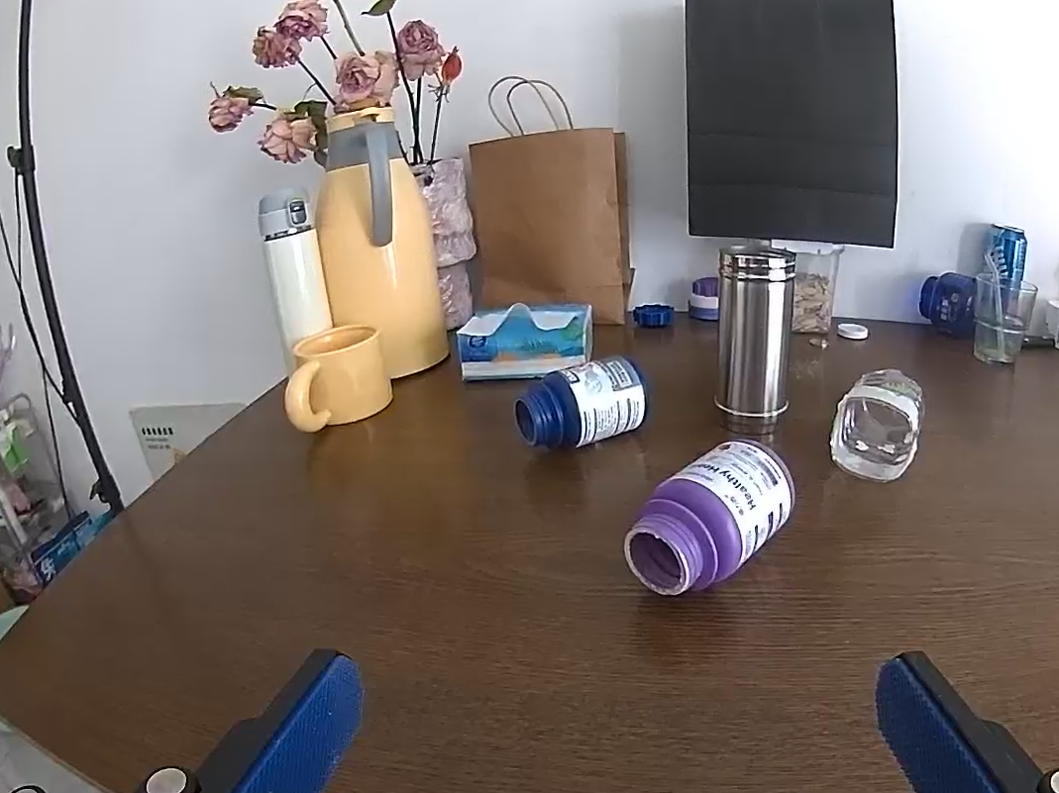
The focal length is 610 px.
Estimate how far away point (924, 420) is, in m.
0.520
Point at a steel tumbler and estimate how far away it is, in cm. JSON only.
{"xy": [755, 341], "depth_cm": 46.9}
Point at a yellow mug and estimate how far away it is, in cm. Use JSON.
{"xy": [339, 374], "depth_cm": 52.8}
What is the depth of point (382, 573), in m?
0.361
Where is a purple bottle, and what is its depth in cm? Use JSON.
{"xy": [715, 513], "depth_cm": 31.1}
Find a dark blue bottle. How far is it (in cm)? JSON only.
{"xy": [585, 403], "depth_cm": 45.3}
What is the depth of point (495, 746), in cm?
25.4
